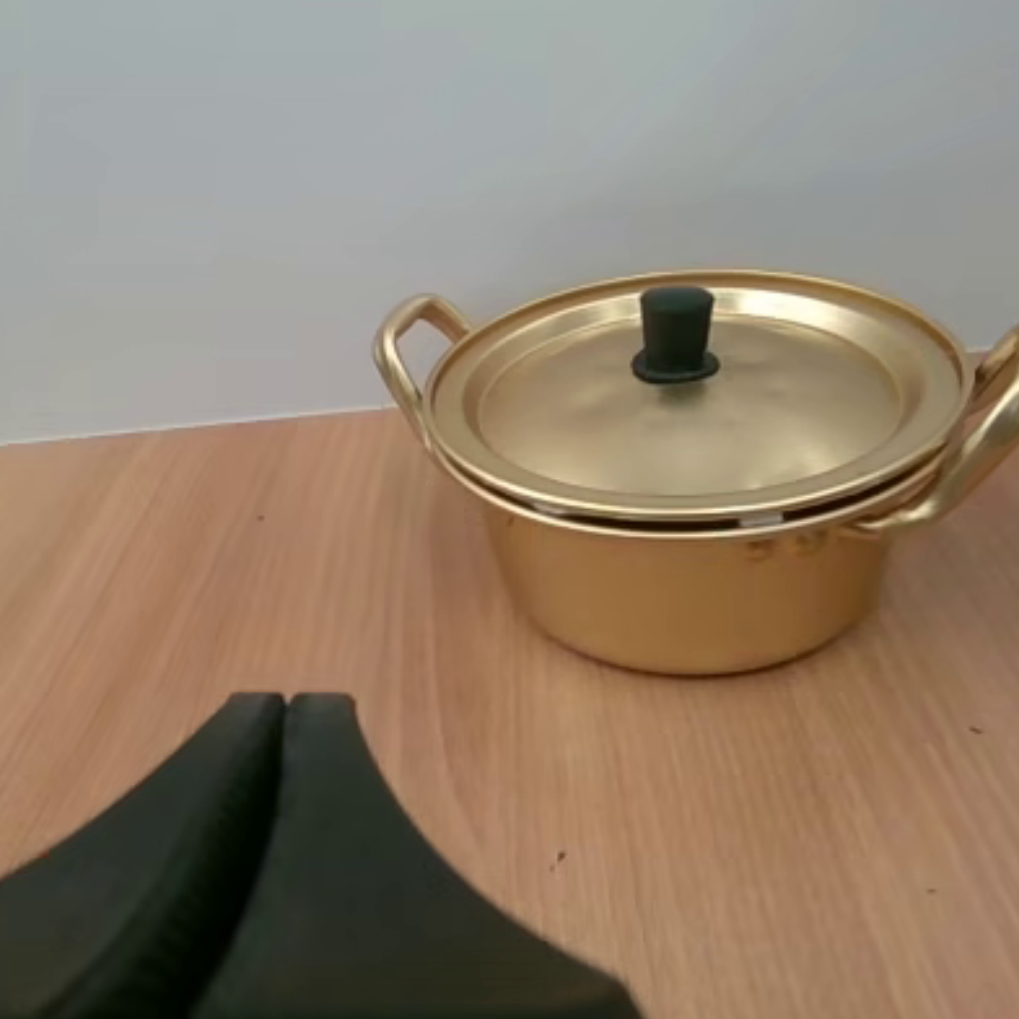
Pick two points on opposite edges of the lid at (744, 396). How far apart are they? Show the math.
Actual size ≈ 16.2 cm
Edges: (429, 396), (965, 396)
Apparent size = 965 - 429 = 536 px
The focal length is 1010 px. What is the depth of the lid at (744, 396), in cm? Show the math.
Distance from the camera = focal length * actual size / apparent size = 1010 * 16.2 / 536 = 30.5 cm
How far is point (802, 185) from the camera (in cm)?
43.5
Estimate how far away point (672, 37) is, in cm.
40.8
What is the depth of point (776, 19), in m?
0.401
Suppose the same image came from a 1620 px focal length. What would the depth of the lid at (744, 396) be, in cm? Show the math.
Distance from the camera = focal length * actual size / apparent size = 1620 * 16.2 / 536 = 49.0 cm
